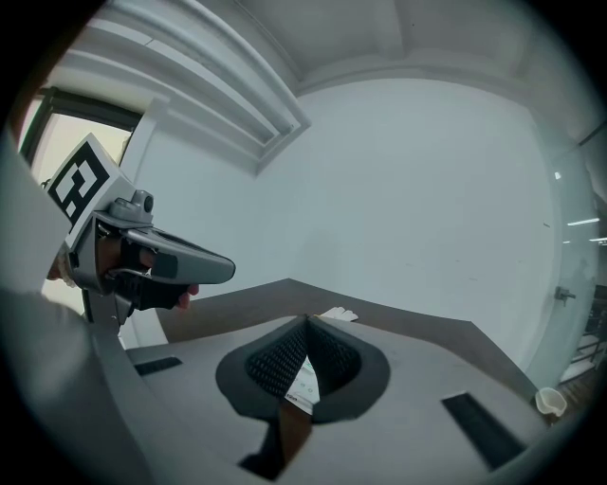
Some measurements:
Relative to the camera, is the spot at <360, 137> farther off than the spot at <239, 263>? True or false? false
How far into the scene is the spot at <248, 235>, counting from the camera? It's 133.3 cm away.
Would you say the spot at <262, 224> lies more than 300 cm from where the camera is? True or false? false
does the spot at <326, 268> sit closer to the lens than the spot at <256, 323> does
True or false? false
